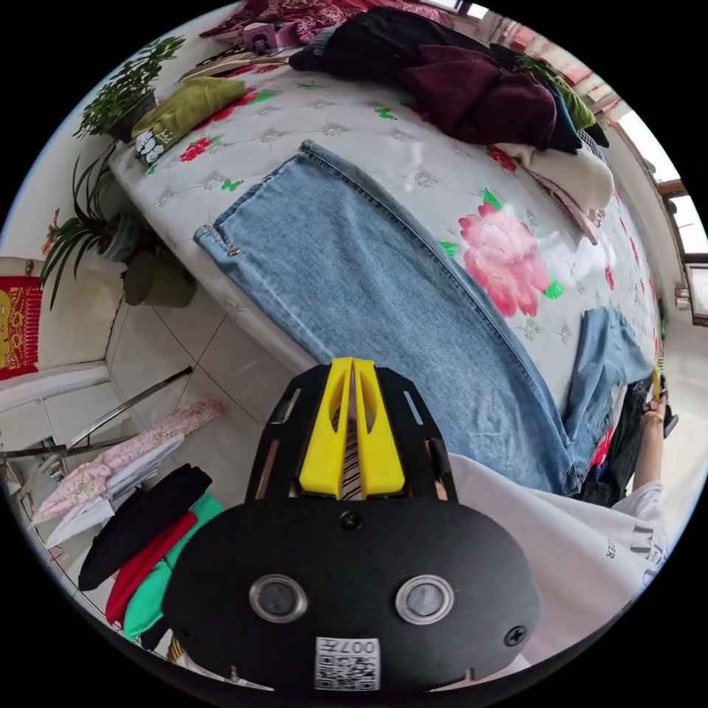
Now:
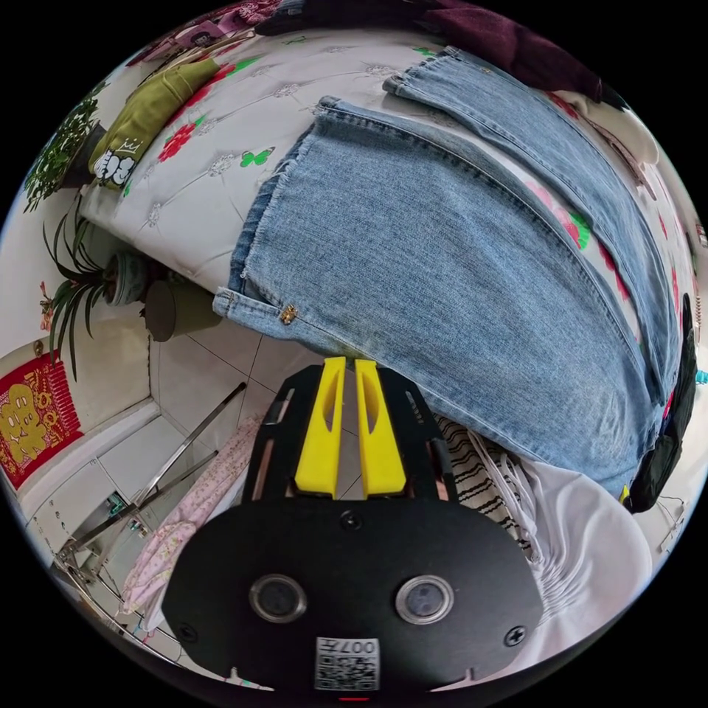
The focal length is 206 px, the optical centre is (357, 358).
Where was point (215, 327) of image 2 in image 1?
[182, 309]
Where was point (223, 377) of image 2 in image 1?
[173, 357]
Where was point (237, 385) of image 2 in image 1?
[184, 368]
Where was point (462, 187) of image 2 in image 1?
[333, 221]
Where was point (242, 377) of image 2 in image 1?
[190, 361]
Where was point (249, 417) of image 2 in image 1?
[188, 403]
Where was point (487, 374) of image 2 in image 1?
[319, 339]
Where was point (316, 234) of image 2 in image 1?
[241, 240]
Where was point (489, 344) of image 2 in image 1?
[324, 318]
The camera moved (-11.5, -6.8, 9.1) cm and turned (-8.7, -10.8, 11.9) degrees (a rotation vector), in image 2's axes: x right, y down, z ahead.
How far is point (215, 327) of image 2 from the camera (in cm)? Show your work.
In image 1: (182, 309)
Lens distortion: too large to triangulate
Depth ≈ 100.8 cm
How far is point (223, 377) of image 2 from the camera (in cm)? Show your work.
In image 1: (173, 357)
Lens distortion: too large to triangulate
Depth ≈ 108.6 cm
